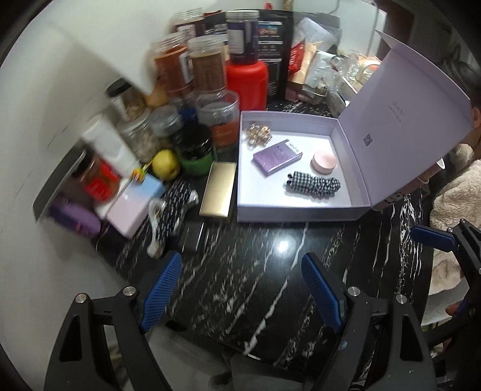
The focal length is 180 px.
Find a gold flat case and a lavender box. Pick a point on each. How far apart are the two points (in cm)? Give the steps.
Gold flat case: pixel (219, 189), depth ~ 29.3 cm
Lavender box: pixel (301, 212), depth ~ 26.9 cm
Difference in the image plane ~ 13.1 cm
Depth difference = 29.3 - 26.9 = 2.4 cm
Total distance = sqrt(difference in the image plane**2 + depth difference**2) = sqrt(13.1**2 + 2.4**2) = 13.3 cm
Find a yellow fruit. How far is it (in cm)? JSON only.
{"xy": [165, 164], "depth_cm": 31.1}
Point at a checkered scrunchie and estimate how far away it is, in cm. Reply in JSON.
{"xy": [313, 185], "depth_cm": 29.9}
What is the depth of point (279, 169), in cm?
34.4
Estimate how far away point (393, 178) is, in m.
0.20
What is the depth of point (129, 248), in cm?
29.0
